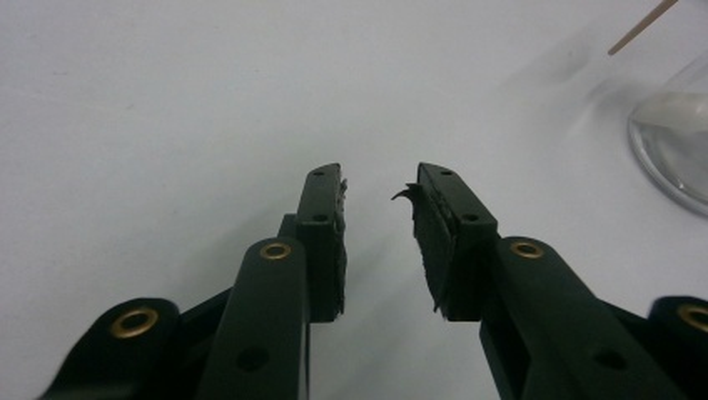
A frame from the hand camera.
(1) From the camera, how far is point [640, 149] (centimetres)? Roughly is fine.
Solution: 19 centimetres
(2) Can you tell how far point [565, 245] is from the camera (centimetres)? Roughly is fine.
Solution: 16 centimetres
(3) For this image, is point [458, 89] less than 40 centimetres away from the camera? Write 1 for yes and 0 for no.
Solution: 1
(4) Range to point [563, 240] (centimetres)? Roughly is fine.
Solution: 16 centimetres
